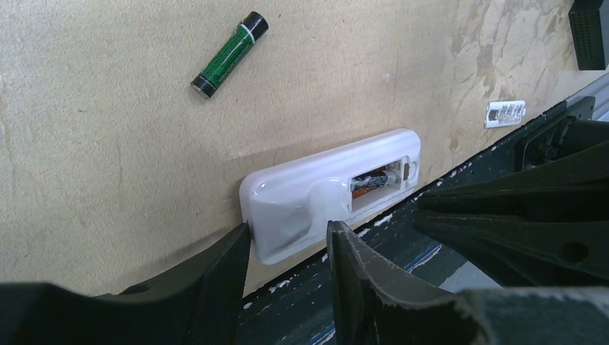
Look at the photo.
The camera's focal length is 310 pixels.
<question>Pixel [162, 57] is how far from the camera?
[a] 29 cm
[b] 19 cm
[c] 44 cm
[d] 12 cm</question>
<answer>d</answer>
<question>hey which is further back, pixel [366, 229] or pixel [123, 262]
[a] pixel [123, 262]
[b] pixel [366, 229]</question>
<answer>b</answer>
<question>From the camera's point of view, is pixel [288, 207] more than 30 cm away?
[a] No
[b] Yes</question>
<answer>a</answer>
